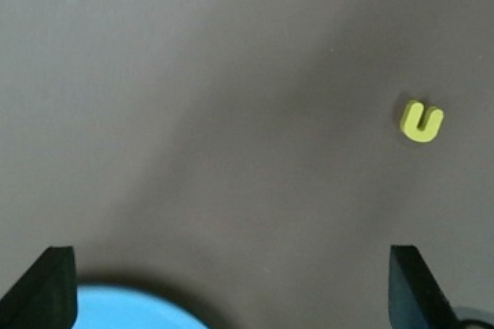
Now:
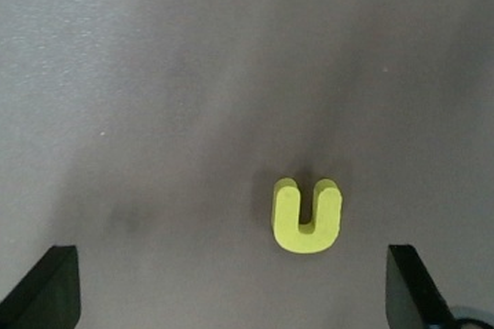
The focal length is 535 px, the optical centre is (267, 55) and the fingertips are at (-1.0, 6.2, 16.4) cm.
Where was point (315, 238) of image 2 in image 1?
[424, 134]
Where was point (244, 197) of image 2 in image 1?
[391, 103]
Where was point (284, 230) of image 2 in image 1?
[408, 126]
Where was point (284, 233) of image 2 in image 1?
[408, 128]
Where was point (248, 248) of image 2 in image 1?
[379, 136]
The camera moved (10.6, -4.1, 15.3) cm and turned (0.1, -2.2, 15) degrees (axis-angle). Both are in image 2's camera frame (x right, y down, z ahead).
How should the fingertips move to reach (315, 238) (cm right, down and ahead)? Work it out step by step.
Same point in image 1: (424, 134)
Lens distortion: small
With the camera's turn undone = (424, 134) rotated by (-0.1, 2.2, -15) degrees = (462, 89)
Disparity in y = 89 - 238 = -149 px
Pixels from centre = 89 - 55 = 34 px
Depth = (focal length × move down - pixels from centre × move ahead) / disparity = (535 × (-4.1) - 34 × 15.3) / (-149) = (-2193.5 - 520.2) / (-149) = -2713.7 / (-149) = 18.2 cm
Right of the camera = (x - centre x) × depth / focal length = (315 - 267) × 18.2 / 535 = 1.6 cm
Down from the camera = (y - centre y) × depth / focal length = (238 - 55) × 18.2 / 535 = 6.2 cm
Offset = (right, down, depth) - fingertips = (1.6, 6.2, 18.2) - (-1.0, 6.2, 16.4) = (2.6, 0.0, 1.8) cm
Between the fingers? no
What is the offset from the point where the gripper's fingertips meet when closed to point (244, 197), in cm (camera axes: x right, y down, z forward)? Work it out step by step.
Same point in image 1: (391, 103)
Lens distortion: small
With the camera's turn undone = (391, 103) rotated by (-0.1, 2.2, -15) degrees = (421, 68)
Disparity in x = 421 - 244 = 177 px
Pixels from centre = 421 - 267 = 154 px
Depth = (focal length × move right - pixels from centre × move ahead) / disparity = (535 × 10.6 - 154 × 15.3) / 177 = (5671 - 2356.2) / 177 = 3314.8 / 177 = 18.7 cm
Right of the camera = (x - centre x) × depth / focal length = (244 - 267) × 18.7 / 535 = -0.8 cm
Down from the camera = (y - centre y) × depth / focal length = (197 - 55) × 18.7 / 535 = 5.0 cm
Offset = (right, down, depth) - fingertips = (-0.8, 5.0, 18.7) - (-1.0, 6.2, 16.4) = (0.2, -1.2, 2.3) cm
Between the fingers? no
